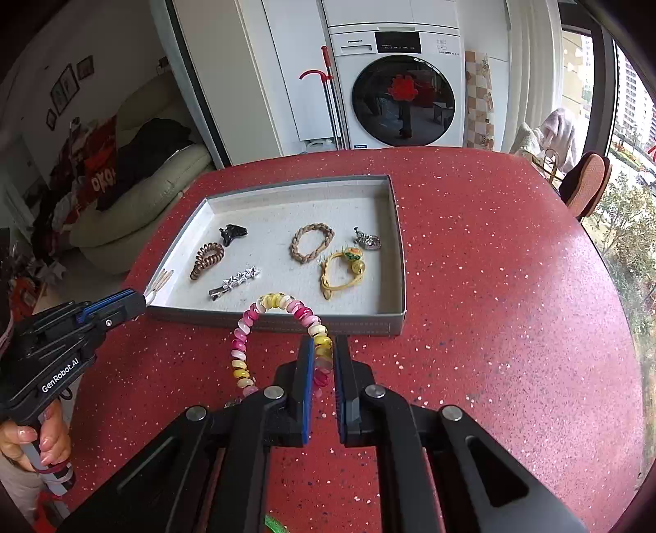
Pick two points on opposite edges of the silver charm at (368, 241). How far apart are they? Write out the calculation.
True size ≈ 3.2 cm
Edge pixels: (355, 235), (381, 247)
Apparent size = sqrt((381 - 355)^2 + (247 - 235)^2) = 29 px
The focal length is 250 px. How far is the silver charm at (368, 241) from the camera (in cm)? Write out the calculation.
Distance from the camera = focal length * true size / apparent size = 250 * 3.2 / 29 = 27.6 cm
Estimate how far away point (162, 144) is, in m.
0.950
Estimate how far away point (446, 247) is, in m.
0.259
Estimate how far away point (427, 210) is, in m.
0.302
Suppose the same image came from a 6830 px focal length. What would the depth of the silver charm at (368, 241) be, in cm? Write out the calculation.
Distance from the camera = focal length * true size / apparent size = 6830 * 3.2 / 29 = 753.7 cm
